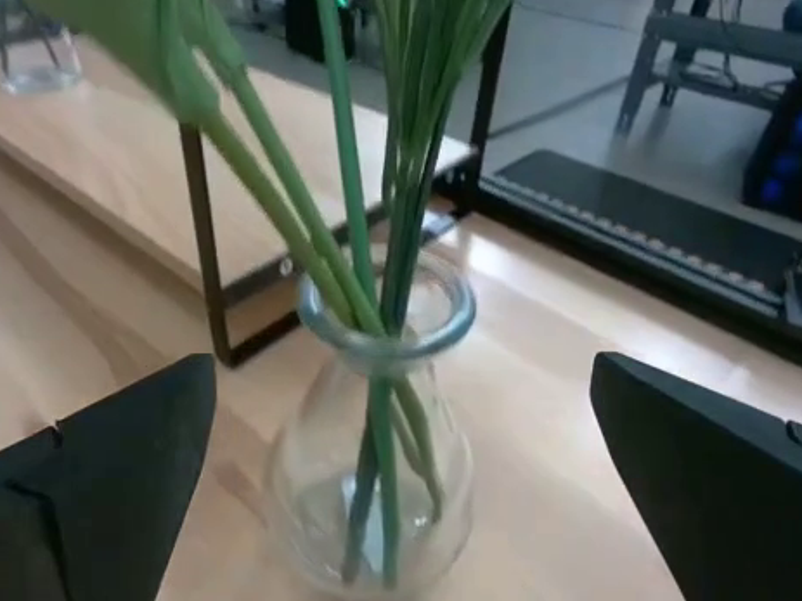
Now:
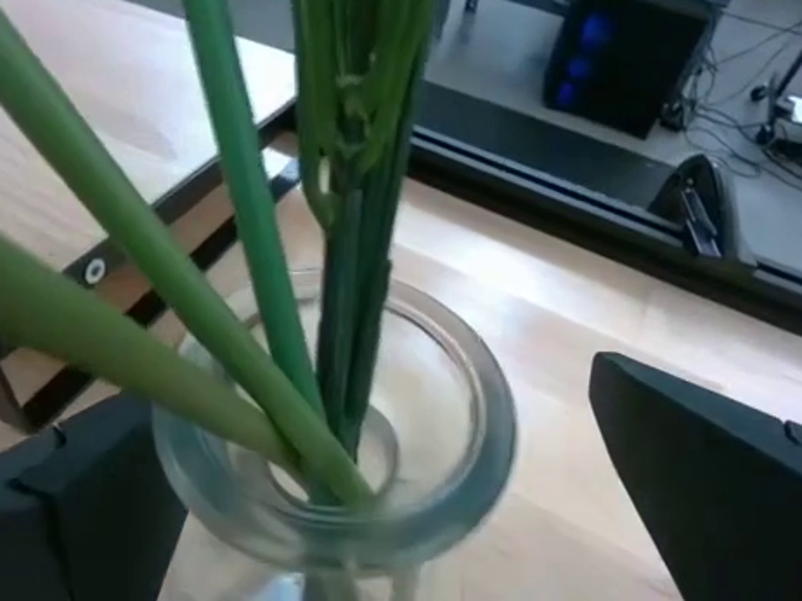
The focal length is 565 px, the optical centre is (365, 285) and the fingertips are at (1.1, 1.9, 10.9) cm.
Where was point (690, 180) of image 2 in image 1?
out of view
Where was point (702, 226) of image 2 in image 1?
[801, 300]
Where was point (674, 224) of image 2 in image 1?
[777, 298]
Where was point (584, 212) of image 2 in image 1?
[693, 283]
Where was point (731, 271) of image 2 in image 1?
out of view
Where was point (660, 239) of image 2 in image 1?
[759, 310]
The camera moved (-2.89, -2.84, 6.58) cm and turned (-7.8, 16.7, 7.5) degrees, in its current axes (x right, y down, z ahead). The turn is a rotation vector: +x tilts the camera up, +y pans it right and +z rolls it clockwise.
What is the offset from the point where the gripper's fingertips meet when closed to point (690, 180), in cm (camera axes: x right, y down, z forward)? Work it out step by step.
Same point in image 1: out of view, so can't triangulate
Depth: about 27.4 cm
Right of the camera: about 15.9 cm
Down from the camera: about -5.2 cm
Offset = (right, down, depth) - fingertips = (15.9, -5.2, 27.4) - (1.1, 1.9, 10.9) = (14.8, -7.1, 16.5) cm
If I closed now, would that point be between the fingertips? no
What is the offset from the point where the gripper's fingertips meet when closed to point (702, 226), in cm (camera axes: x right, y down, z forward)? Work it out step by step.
Same point in image 1: (801, 300)
Lens distortion: small
With the camera's turn undone = (801, 300) rotated by (7.8, -16.7, -7.5) degrees = (579, 187)
Disparity in x = 579 - 702 = -123 px
Pixels from centre = 579 - 365 = 214 px
Depth = (focal length * move right - pixels from centre * move ahead) / disparity = (565 * (-2.89) - 214 * 6.58) / (-123) = (-1632.85 - 1408.12) / (-123) = -3040.97 / (-123) = 24.7 cm
Right of the camera: about 14.9 cm
Down from the camera: about -2.6 cm
Offset = (right, down, depth) - fingertips = (14.9, -2.6, 24.7) - (1.1, 1.9, 10.9) = (13.8, -4.5, 13.8) cm
If I closed now, would that point be between the fingertips? no
